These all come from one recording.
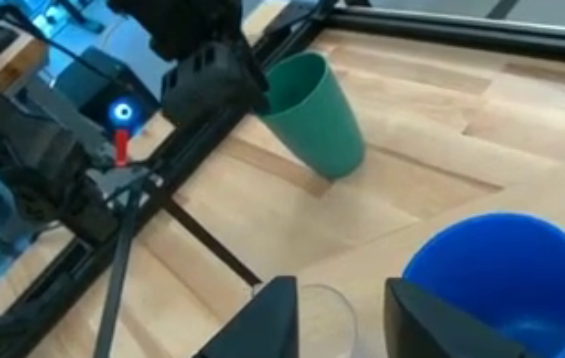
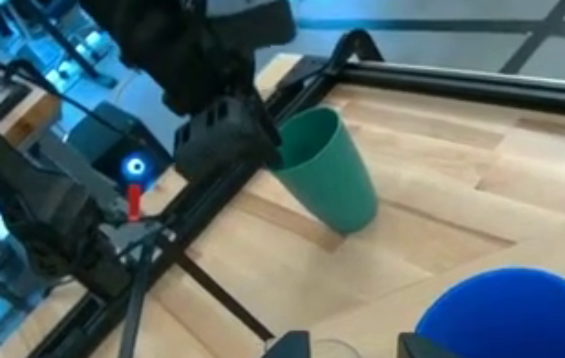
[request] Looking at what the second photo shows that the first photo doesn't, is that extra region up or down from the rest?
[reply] up
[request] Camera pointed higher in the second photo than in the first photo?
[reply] yes
